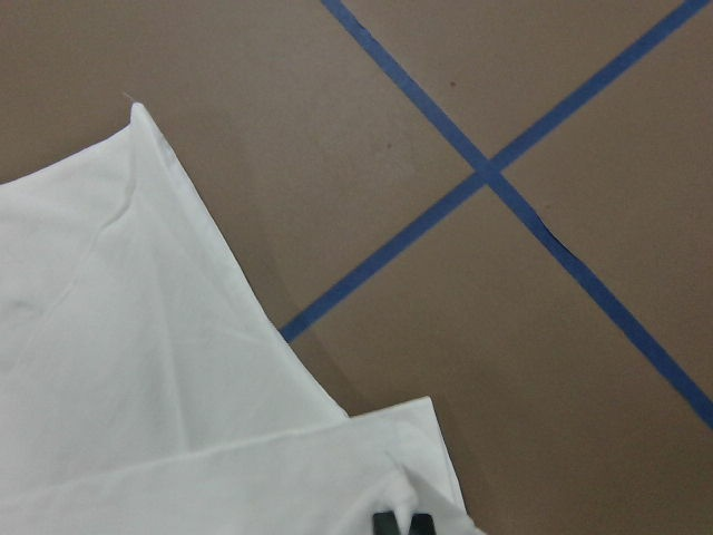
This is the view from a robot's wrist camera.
Measure the spot at pixel (172, 444) to the spot at pixel (624, 259), straight line. In centimeters, please.
27.6
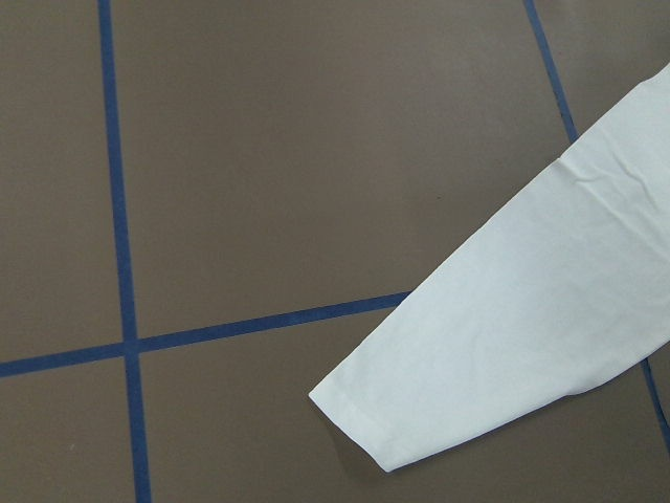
Measure the spot at pixel (69, 23) to the spot at pixel (511, 264), straight line. In centimeters, please.
42.6
